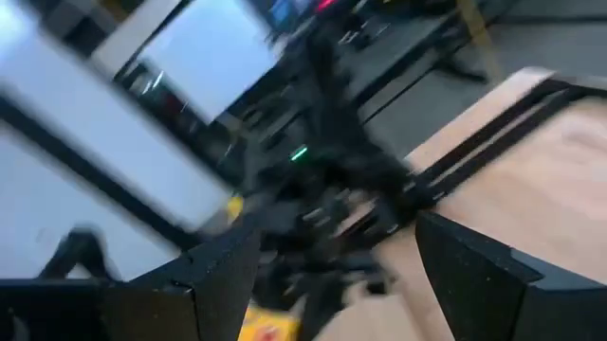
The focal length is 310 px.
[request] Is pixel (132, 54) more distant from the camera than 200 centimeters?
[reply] yes
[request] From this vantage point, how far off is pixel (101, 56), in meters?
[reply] 2.843 meters
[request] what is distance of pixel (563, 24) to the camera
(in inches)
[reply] 85.8 inches
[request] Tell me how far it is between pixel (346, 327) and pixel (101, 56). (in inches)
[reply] 132.2 inches
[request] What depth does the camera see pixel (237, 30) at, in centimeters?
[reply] 285.7 centimeters
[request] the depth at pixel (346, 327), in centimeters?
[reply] 48.5 centimeters
